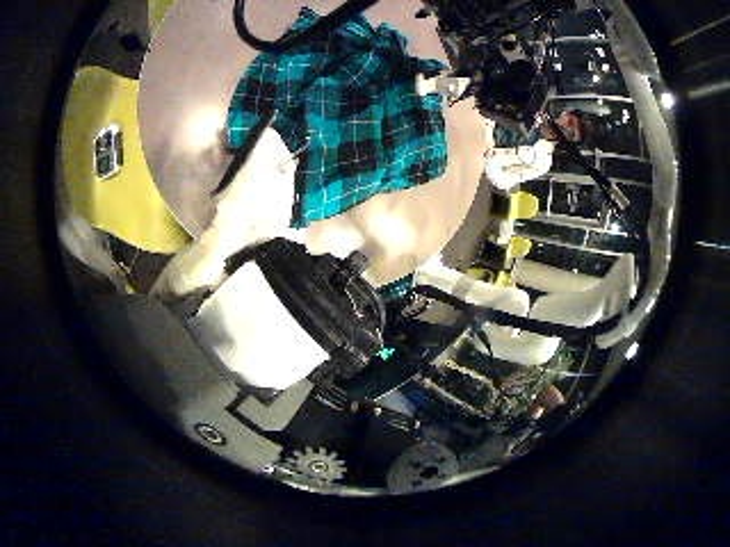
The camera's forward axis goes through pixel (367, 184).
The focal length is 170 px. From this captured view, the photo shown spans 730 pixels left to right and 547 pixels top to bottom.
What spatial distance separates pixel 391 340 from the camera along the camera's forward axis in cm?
28.8

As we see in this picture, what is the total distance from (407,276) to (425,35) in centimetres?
68.4

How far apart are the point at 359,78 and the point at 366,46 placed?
0.259 feet

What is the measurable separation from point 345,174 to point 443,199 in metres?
0.316

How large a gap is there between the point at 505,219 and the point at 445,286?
2866 millimetres

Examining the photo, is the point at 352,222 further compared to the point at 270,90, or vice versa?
the point at 352,222

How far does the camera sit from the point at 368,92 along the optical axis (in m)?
0.228

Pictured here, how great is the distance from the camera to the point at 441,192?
0.410 metres

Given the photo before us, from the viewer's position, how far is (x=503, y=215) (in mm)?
2408

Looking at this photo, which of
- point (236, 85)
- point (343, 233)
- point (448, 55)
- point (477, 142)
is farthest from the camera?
point (477, 142)

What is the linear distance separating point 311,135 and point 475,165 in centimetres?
54.8

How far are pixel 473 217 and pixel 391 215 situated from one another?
2.420 metres

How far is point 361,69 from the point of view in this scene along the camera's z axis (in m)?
0.222

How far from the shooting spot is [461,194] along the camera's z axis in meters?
0.474

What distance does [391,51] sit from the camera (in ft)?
0.855

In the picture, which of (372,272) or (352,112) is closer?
(352,112)

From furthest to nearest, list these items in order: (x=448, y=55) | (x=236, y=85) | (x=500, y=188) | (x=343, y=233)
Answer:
(x=500, y=188)
(x=448, y=55)
(x=343, y=233)
(x=236, y=85)

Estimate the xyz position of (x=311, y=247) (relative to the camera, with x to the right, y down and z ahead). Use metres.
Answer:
(-0.082, 0.092, 0.237)

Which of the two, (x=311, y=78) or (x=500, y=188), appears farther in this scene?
(x=500, y=188)

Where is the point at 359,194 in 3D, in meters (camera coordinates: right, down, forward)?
(-0.011, 0.013, 0.216)

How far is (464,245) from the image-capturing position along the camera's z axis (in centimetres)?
212.9

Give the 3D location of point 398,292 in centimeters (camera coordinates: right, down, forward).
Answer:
(8.9, 31.7, 44.8)

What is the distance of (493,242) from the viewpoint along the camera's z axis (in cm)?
256.8
